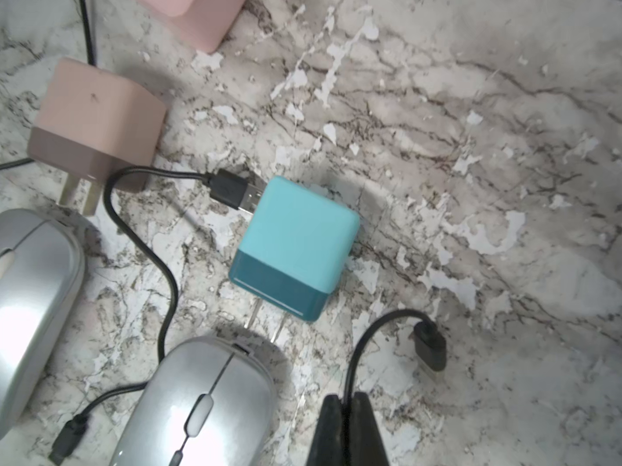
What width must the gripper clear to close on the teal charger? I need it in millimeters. 41 millimetres
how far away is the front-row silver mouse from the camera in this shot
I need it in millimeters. 121 millimetres
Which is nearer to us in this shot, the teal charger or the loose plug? The teal charger
